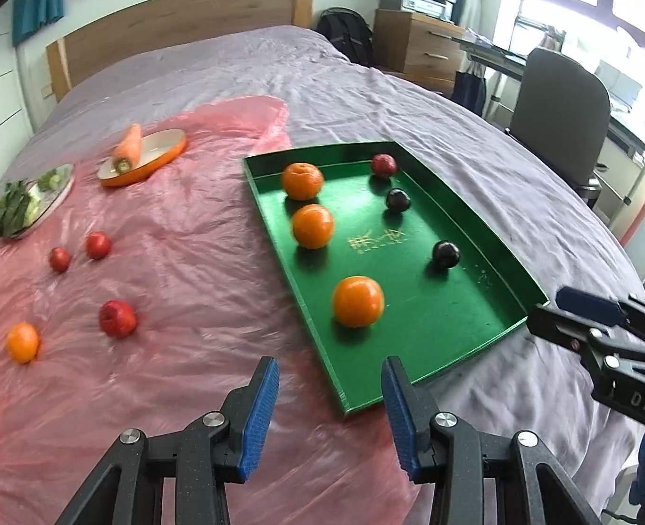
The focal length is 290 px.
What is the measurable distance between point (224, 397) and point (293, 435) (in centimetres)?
5.4

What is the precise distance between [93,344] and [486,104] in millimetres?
2126

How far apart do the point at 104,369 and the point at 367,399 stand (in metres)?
0.214

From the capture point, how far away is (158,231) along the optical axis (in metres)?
0.276

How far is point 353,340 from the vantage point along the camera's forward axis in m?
0.213

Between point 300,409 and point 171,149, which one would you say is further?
point 171,149

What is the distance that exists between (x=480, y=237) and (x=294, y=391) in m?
0.248

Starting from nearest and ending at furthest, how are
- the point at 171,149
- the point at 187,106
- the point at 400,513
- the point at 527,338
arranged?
the point at 400,513 → the point at 527,338 → the point at 171,149 → the point at 187,106

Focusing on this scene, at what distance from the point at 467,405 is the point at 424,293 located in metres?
0.106

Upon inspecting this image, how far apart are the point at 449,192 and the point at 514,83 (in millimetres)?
1805

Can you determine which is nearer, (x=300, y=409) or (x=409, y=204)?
(x=300, y=409)

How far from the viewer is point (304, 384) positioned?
18.9 cm

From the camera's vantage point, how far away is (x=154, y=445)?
0.065 m

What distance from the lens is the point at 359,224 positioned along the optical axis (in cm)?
30.0

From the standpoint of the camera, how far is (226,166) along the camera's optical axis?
0.358m

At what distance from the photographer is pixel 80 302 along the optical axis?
0.719 feet

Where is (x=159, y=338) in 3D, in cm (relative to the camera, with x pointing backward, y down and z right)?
(-20.1, 5.8, -13.2)

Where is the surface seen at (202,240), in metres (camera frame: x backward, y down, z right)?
(-0.268, -0.023, -0.118)

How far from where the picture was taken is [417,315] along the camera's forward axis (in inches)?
9.11

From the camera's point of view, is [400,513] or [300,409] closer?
[400,513]

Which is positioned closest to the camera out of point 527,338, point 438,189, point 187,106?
point 527,338

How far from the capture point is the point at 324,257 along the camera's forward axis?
267 mm

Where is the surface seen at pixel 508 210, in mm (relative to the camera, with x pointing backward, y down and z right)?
(-336, -77, 253)
